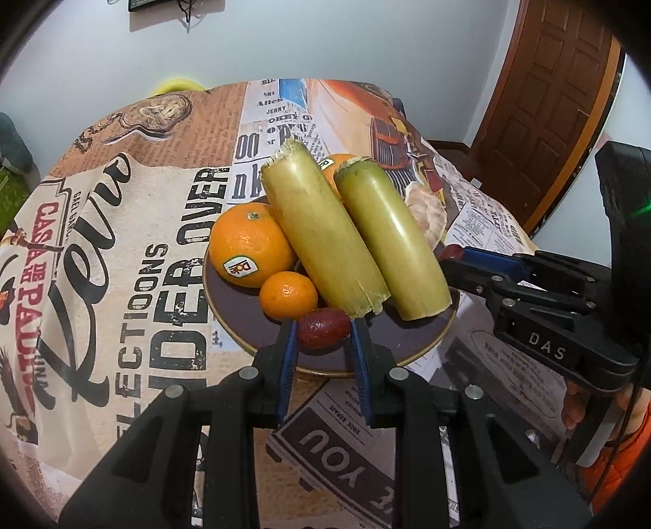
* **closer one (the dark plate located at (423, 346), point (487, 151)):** The dark plate located at (423, 346)
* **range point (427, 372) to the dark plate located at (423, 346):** 3 centimetres
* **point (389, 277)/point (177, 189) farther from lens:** Point (177, 189)
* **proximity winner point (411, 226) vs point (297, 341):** Point (297, 341)
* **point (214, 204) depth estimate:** 23 centimetres
